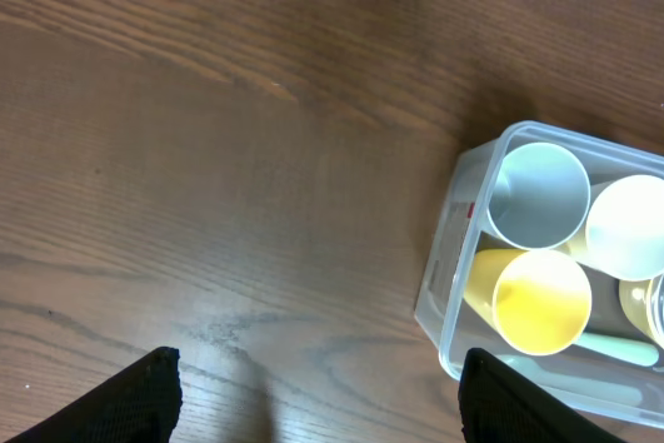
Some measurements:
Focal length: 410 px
I want to know the distance between the gripper fingertips and the yellow cup at pixel (529,292). [inches] A rough figure will do. Answer in a sentence.
Answer: The straight-line distance between the gripper tips and the yellow cup at pixel (529,292) is 11 in.
